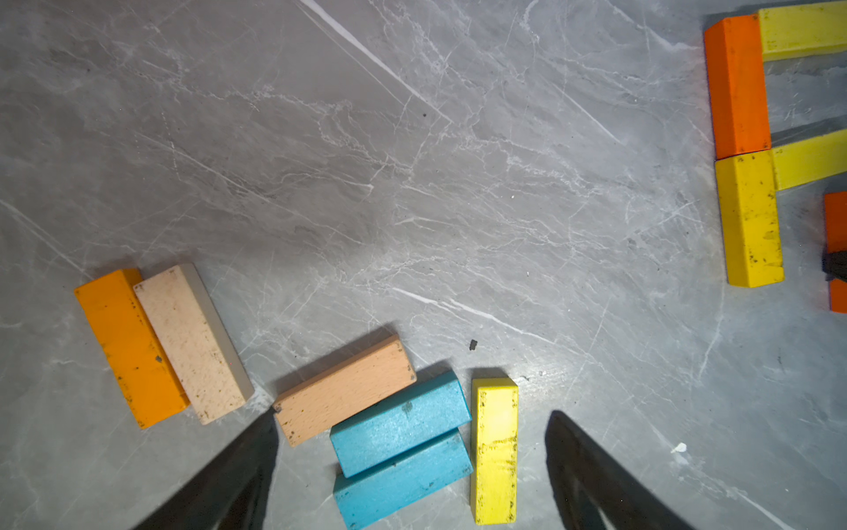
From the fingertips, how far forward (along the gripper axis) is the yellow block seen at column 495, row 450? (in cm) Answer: 6.3 cm
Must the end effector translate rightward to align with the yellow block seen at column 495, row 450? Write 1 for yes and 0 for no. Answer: 1
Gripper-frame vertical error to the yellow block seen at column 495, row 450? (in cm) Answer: 11.1 cm down
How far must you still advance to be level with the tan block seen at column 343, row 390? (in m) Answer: 0.071 m
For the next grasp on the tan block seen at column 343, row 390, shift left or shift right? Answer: Left
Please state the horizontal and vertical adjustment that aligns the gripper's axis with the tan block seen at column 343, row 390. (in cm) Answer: 4.5 cm to the left, 6.6 cm down
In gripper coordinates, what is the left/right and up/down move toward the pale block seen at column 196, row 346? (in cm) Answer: 13.1 cm to the left, 3.6 cm down
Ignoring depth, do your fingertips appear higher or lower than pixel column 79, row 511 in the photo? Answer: Higher
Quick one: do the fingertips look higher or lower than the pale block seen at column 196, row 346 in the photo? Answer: Lower
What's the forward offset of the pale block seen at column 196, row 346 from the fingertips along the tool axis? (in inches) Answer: 2.9 in
